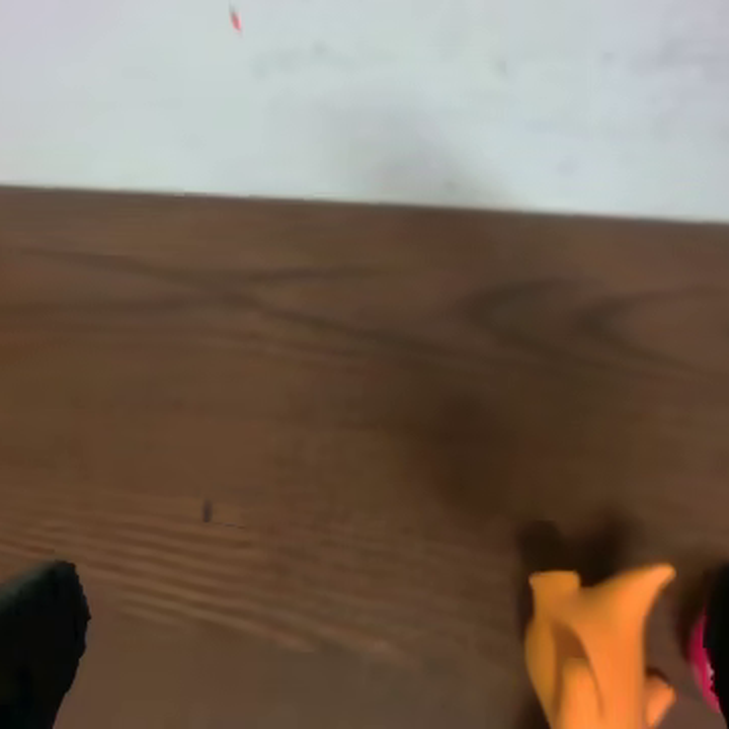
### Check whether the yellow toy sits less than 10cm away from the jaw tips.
nope

